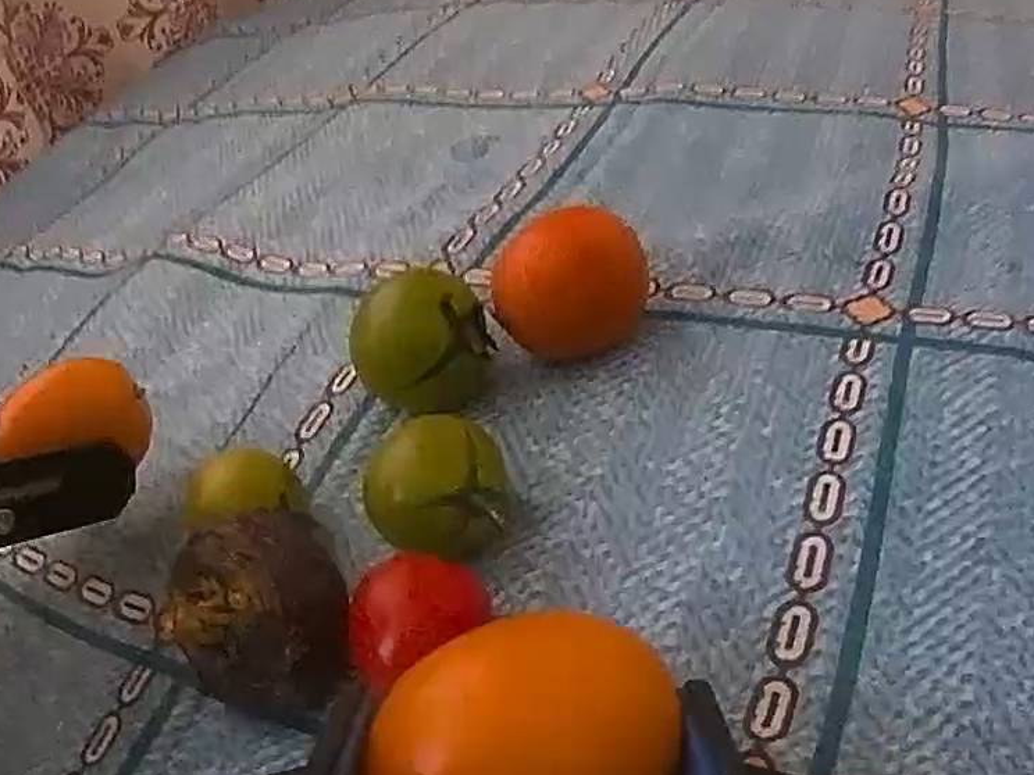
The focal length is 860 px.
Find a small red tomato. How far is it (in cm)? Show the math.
Location: (414, 600)
Edge pixels: (349, 649), (466, 567)
Apparent span = √((466 - 349)² + (649 - 567)²) = 143 px
Real span ≈ 2.5 cm
Distance from the camera = focal length × real span / apparent span = 860 × 2.5 / 143 = 15.0 cm
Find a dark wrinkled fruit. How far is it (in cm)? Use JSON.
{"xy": [252, 613], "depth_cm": 14.4}
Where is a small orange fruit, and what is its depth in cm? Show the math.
Location: (569, 281)
Edge pixels: (492, 306), (645, 260)
Apparent span = √((645 - 492)² + (306 - 260)²) = 160 px
Real span ≈ 3.8 cm
Distance from the camera = focal length × real span / apparent span = 860 × 3.8 / 160 = 20.4 cm
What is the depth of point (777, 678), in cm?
14.3
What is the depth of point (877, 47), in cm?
30.7
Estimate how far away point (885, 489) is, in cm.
16.4
